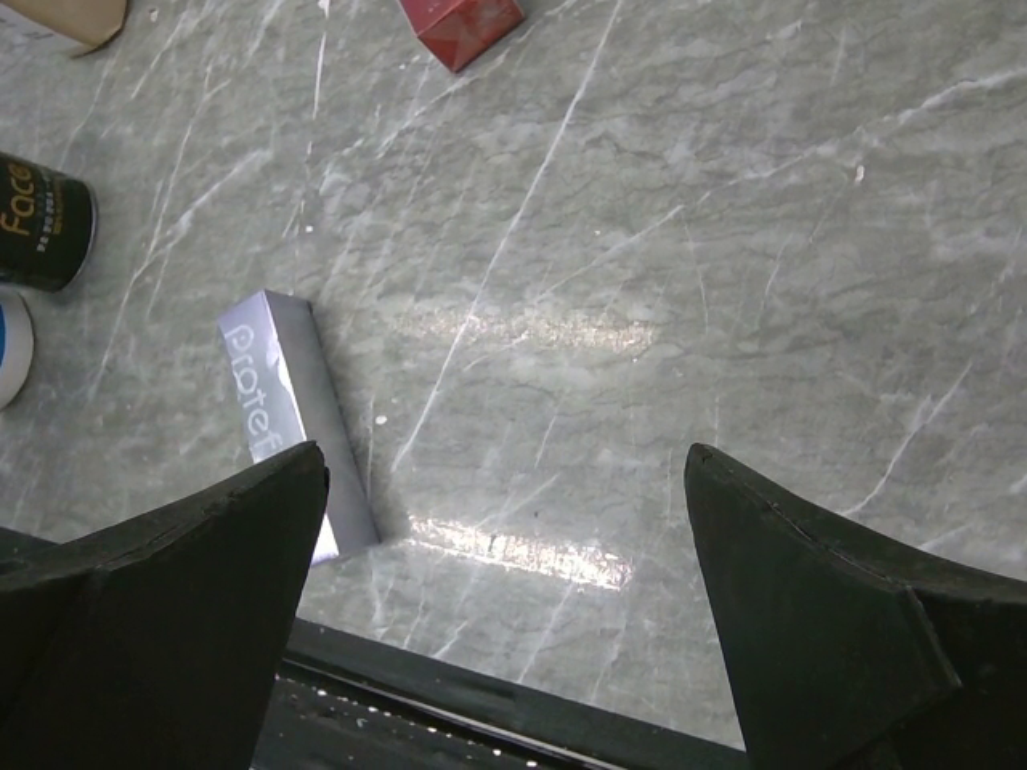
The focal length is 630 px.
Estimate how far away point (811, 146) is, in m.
0.306
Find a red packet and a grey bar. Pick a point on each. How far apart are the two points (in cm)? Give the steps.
Red packet: at (458, 31), depth ≈ 35.7 cm
Grey bar: at (280, 369), depth ≈ 37.5 cm
Difference across the image ≈ 22.1 cm
Depth difference = 37.5 − 35.7 = 1.8 cm
Straight-line distance = √(difference across the image² + depth difference²) = √(22.1² + 1.8²) = 22.2 cm
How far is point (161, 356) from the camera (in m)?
0.471
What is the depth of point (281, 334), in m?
0.382
